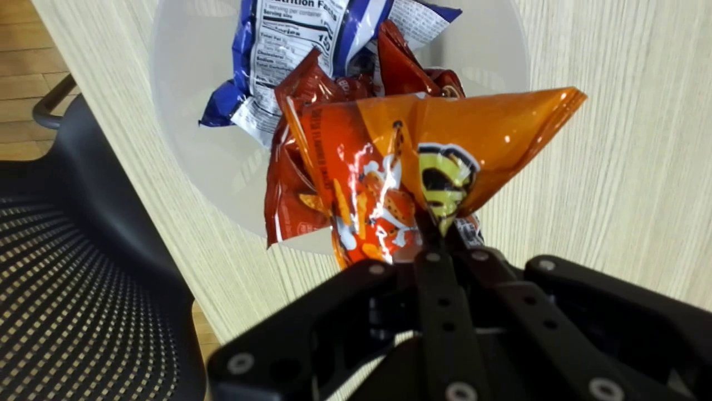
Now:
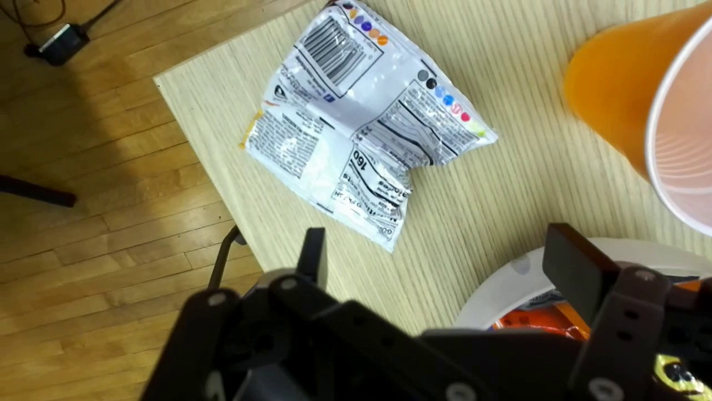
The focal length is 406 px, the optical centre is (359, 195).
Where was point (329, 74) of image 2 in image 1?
out of view
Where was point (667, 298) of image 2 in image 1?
on the gripper
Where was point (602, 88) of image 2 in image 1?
out of view
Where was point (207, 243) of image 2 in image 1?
hidden
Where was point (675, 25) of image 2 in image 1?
out of view
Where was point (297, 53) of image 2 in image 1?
out of view
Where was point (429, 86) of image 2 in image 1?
out of view
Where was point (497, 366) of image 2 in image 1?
on the gripper
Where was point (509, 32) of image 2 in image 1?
out of view
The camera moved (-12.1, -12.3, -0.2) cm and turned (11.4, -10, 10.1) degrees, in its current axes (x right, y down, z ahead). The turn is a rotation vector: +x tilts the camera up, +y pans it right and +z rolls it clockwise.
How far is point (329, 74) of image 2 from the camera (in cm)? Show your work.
In image 1: out of view, so can't triangulate
Estimated depth ≈ 22.7 cm
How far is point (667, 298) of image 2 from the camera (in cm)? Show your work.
In image 1: it moves with the camera, so can't triangulate
Estimated depth ≈ 10.7 cm
